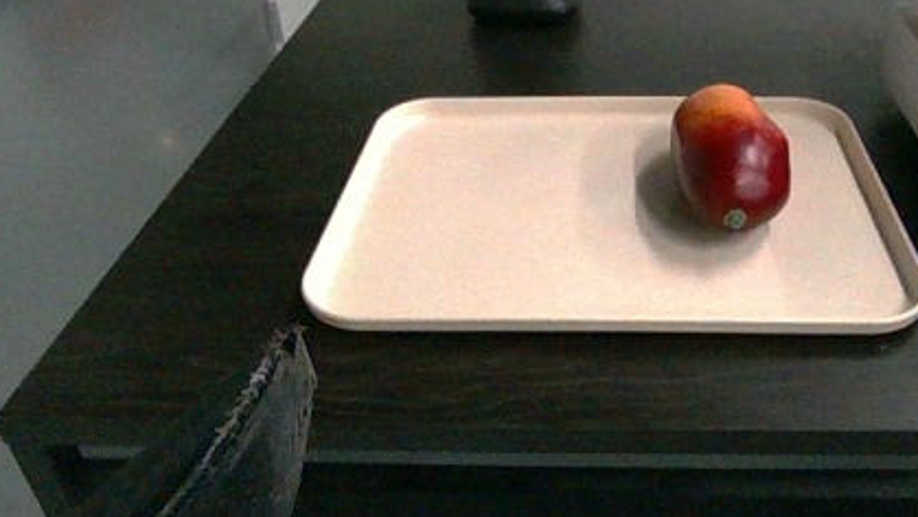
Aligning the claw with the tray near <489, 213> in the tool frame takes 62 millimeters to the left and 212 millimeters down.
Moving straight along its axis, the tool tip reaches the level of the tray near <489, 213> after 339 millimeters.
